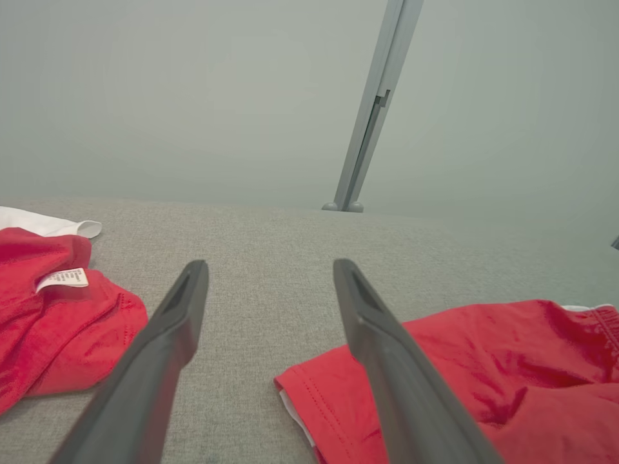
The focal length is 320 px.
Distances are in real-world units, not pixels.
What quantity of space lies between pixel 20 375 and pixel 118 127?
0.54 metres

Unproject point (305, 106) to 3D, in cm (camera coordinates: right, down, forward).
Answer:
(-0.8, -25.3, 64.2)

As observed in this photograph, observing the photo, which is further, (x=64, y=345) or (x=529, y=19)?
(x=529, y=19)

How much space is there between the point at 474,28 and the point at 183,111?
0.59m

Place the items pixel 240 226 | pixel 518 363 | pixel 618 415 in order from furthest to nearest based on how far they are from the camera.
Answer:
pixel 240 226 → pixel 518 363 → pixel 618 415

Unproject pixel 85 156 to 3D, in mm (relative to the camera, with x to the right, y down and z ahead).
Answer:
(-448, -150, 588)

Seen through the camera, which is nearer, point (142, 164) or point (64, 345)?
point (64, 345)

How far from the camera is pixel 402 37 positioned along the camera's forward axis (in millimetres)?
622

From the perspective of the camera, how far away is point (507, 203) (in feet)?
3.03

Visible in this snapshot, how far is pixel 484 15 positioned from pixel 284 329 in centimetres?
71.7

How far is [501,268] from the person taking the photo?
1.329ft

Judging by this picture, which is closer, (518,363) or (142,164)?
(518,363)

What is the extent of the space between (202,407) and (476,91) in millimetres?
792

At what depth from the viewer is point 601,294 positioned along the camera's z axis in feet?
1.32

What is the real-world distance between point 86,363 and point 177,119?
20.87 inches

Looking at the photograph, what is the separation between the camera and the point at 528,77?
0.72 meters

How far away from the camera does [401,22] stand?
0.60 meters

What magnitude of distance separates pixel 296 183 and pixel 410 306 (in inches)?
19.07

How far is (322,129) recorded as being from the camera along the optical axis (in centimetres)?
67.8

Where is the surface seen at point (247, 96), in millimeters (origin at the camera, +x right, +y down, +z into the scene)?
(-120, -261, 604)

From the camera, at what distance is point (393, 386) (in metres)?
0.07

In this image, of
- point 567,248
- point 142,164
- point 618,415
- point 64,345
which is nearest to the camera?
point 64,345

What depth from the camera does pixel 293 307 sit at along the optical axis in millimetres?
272
